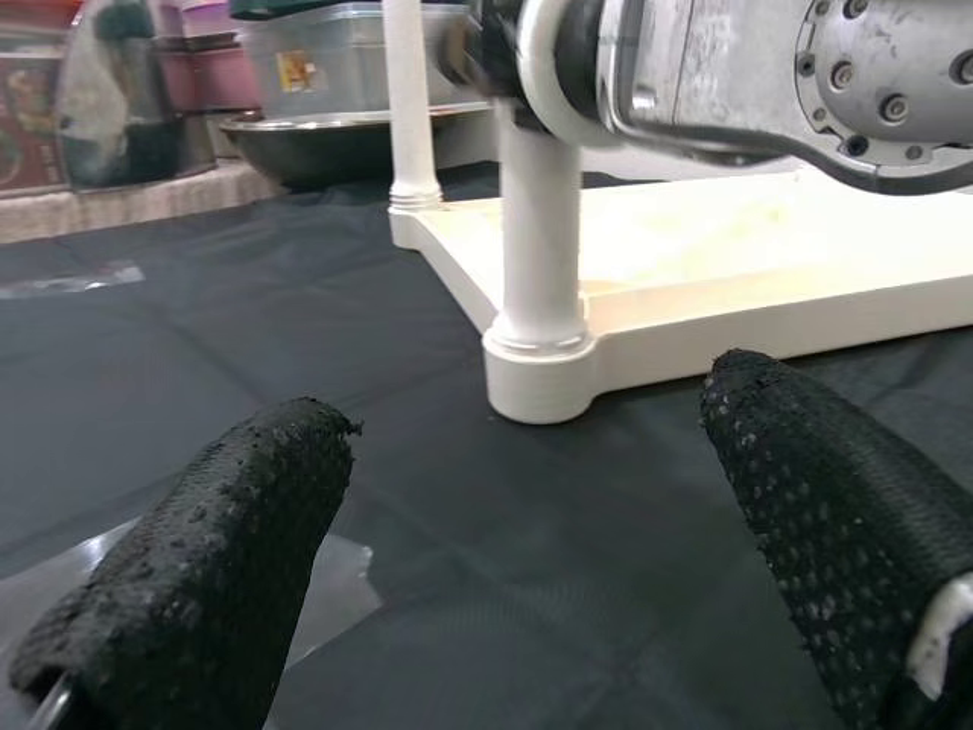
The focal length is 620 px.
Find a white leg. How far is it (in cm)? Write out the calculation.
Location: (538, 345)
Edges: (538, 134), (538, 422)
Apparent span = 422 - 134 = 288 px
Real span ~ 11.2 cm
Depth = focal length * real span / apparent span = 620 * 11.2 / 288 = 24.1 cm
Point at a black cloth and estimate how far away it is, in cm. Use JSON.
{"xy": [572, 578], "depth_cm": 18.5}
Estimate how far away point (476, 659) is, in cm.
16.2
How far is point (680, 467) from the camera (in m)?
0.23
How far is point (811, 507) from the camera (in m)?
0.07
